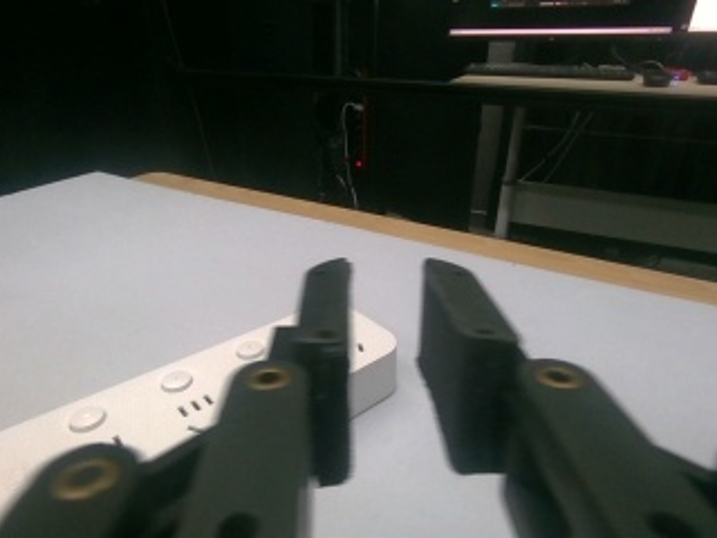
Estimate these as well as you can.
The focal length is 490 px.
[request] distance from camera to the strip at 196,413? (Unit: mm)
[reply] 222 mm
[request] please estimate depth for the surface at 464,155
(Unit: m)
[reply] 2.166 m
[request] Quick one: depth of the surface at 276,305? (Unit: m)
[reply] 0.376 m
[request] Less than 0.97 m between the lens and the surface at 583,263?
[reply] Yes
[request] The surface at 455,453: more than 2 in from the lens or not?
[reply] Yes
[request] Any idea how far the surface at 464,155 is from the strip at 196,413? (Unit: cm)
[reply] 209.5 cm
